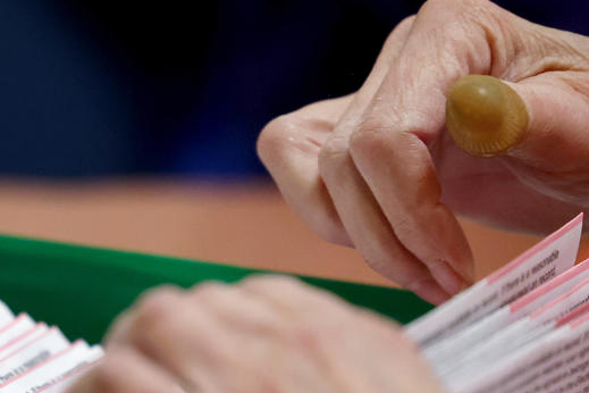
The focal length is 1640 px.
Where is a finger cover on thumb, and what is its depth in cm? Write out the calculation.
Position in the image: (486, 116)
Opposite edges: (452, 86), (519, 144)
Size in pixels = sqrt((519 - 452)^2 + (144 - 86)^2) = 89 px
Real size: about 2.2 cm
Depth = focal length * real size / size in pixels = 1640 * 2.2 / 89 = 40.5 cm
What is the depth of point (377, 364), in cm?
32.0
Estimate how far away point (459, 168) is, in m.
0.496
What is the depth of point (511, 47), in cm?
46.7
